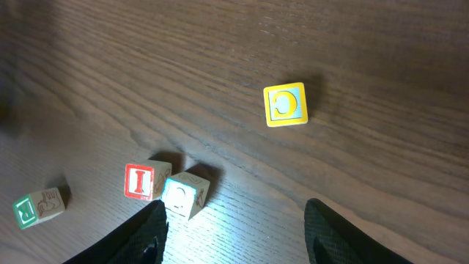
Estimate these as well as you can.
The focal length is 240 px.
(1) Where is the green block located at (23, 206) left-right relative to the gripper fingers, and how far?
A: left by 9 in
B: right by 9 in
Solution: A
(2) By how much, and which way, is the wooden block located at (147, 174) off to the side of the gripper?
A: right by 3 in
B: left by 3 in
Solution: B
(3) How far is the wooden block located at (147, 174) in front of your fingers, counting only the gripper's forward direction?
A: 1 in
B: 7 in
C: 4 in
D: 2 in
Solution: C
(4) Forward gap along the approach axis between gripper tips and the green block located at (23, 206)?
A: 5 in
B: 8 in
Solution: A
